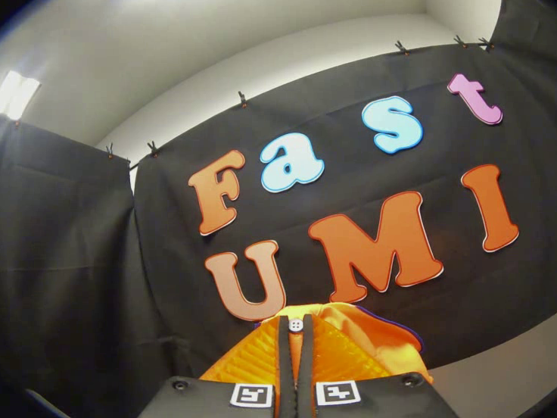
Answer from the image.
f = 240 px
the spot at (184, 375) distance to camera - 72.2 centimetres
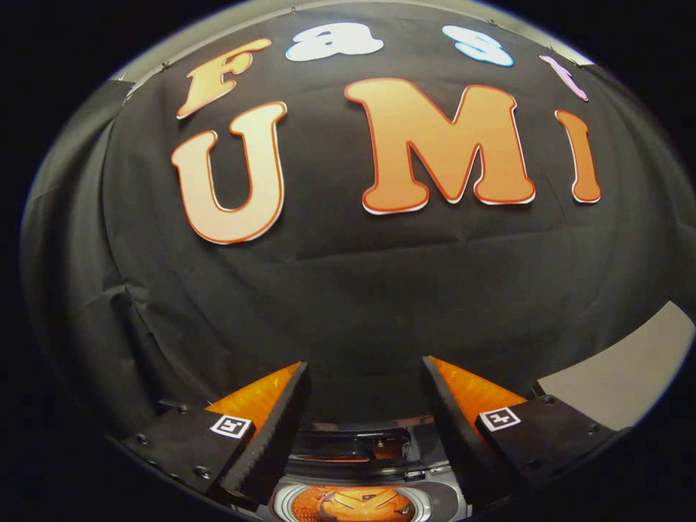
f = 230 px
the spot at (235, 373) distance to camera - 64.5 centimetres
